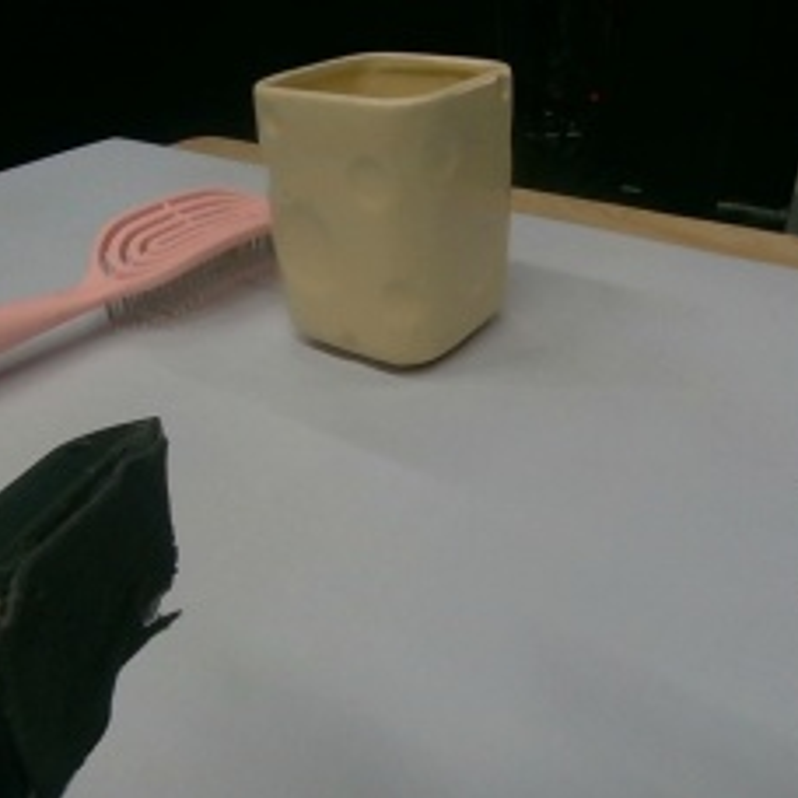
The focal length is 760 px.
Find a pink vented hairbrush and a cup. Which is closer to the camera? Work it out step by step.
Pink vented hairbrush: at (187, 243), depth ≈ 37.2 cm
Cup: at (383, 124), depth ≈ 26.1 cm
Compare the depths: 26.1 < 37.2
Answer: cup
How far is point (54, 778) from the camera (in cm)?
6.8
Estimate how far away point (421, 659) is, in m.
0.203
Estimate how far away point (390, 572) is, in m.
0.230
